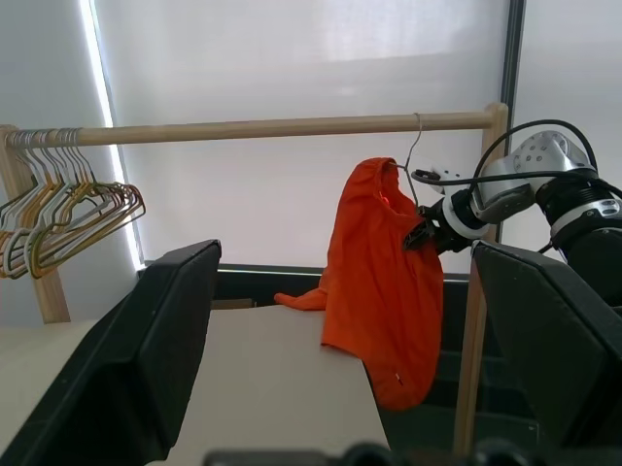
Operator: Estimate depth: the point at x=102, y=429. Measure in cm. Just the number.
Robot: 6.1
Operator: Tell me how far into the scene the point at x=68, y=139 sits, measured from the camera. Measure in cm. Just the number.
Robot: 63.6
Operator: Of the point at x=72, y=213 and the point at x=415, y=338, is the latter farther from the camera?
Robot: No.
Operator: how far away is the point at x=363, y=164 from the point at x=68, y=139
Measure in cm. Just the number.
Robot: 49.2
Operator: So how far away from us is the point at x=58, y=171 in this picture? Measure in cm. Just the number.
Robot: 67.0
